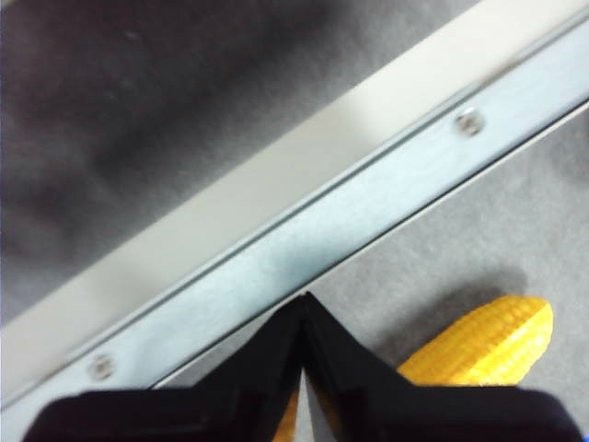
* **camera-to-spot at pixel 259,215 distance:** 163 mm
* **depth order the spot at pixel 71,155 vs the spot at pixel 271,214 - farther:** The spot at pixel 71,155
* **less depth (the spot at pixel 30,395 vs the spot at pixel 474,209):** The spot at pixel 30,395
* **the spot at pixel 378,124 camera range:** 157 mm
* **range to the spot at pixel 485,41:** 152 mm
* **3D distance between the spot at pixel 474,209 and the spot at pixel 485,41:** 103 mm
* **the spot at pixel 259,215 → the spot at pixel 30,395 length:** 116 mm
